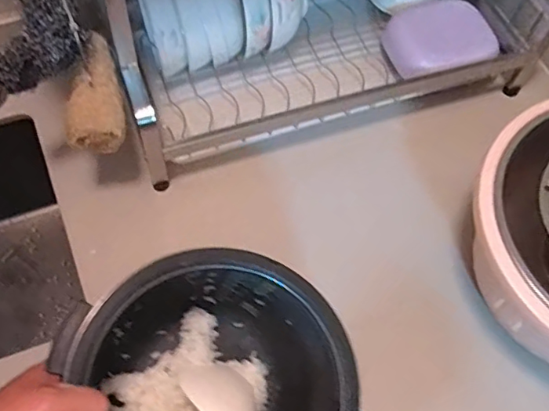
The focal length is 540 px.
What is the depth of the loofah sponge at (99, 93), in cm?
59.1
